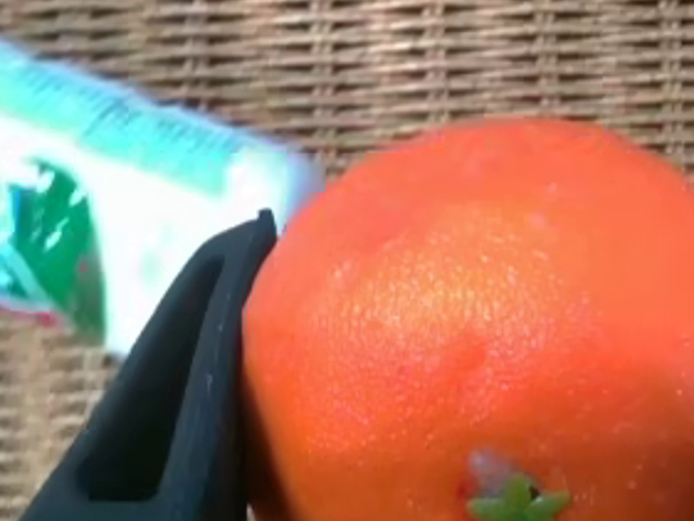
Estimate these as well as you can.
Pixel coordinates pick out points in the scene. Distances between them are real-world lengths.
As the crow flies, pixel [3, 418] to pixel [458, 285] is 0.158 m.
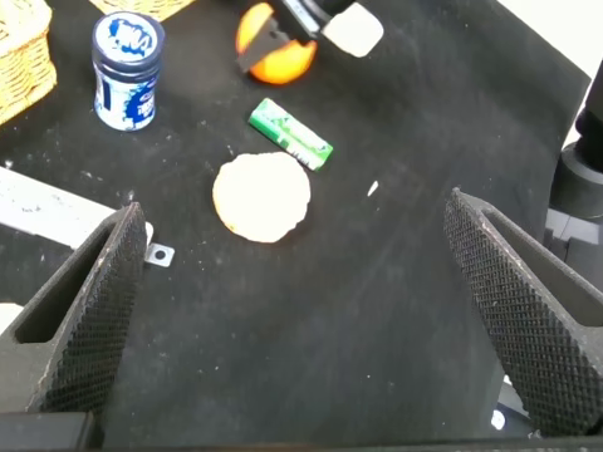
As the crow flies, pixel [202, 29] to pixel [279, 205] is 0.223 m.
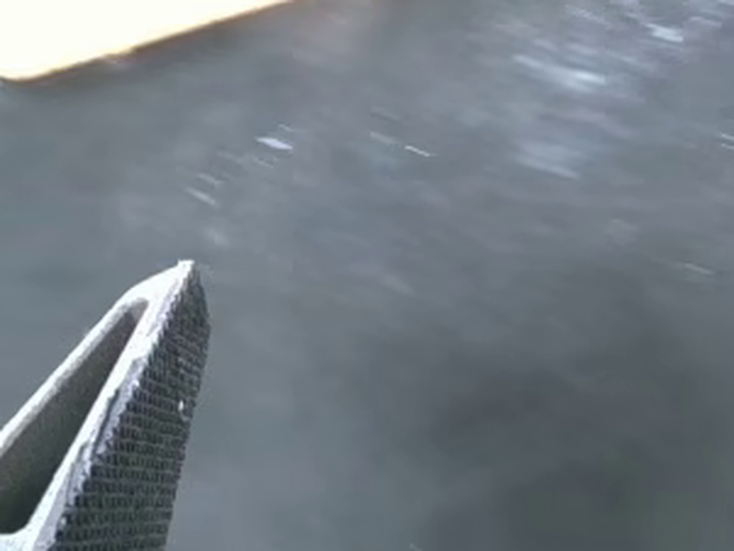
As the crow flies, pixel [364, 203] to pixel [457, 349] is 0.089 m.
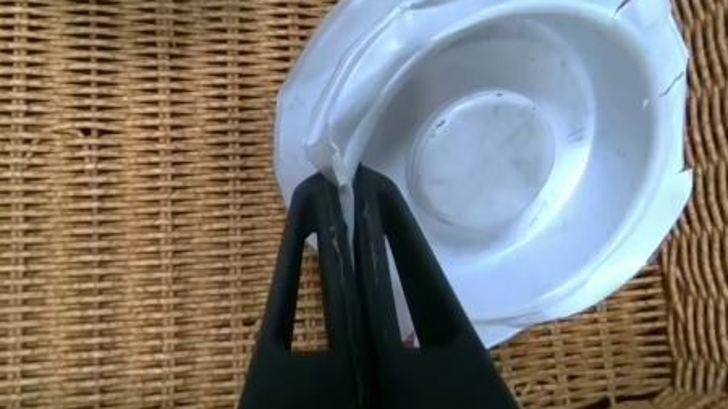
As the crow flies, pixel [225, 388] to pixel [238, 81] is 0.128 m.
